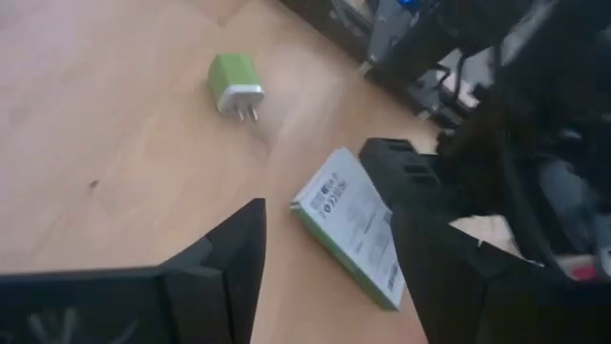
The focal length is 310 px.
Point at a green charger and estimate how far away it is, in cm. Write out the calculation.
Position in the image: (234, 85)
Opposite edges: (236, 53), (236, 116)
Size in pixels = 116 − 53 = 63 px
Actual size ≈ 4.7 cm
Depth = focal length × actual size / size in pixels = 310 × 4.7 / 63 = 23.1 cm
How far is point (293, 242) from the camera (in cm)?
23.5
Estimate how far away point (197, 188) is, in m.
0.213
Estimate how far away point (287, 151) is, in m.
0.272
